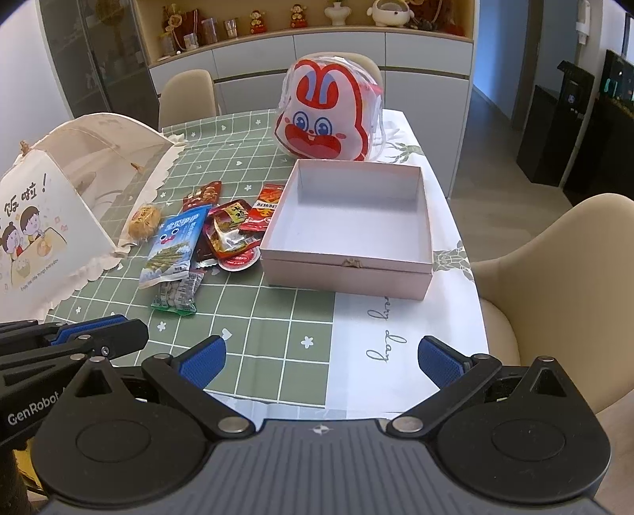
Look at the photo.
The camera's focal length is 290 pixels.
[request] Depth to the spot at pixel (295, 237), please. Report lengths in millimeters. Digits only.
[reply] 435
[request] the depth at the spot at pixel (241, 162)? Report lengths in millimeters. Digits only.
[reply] 595
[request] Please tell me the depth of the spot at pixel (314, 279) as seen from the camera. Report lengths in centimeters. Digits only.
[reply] 35.9
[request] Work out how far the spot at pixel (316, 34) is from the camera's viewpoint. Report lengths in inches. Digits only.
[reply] 41.3
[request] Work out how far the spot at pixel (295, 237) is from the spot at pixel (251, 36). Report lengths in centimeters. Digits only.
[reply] 135.0
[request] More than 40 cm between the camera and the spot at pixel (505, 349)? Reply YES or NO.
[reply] YES
